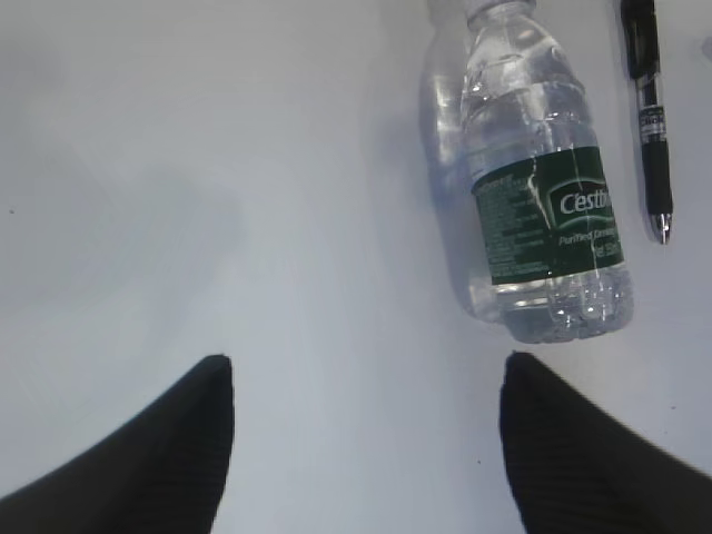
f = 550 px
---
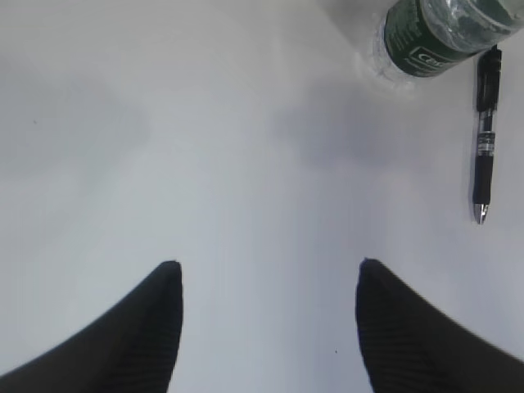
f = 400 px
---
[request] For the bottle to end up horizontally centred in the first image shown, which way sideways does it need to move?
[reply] Left.
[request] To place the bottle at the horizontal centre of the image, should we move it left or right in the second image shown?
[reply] Left.
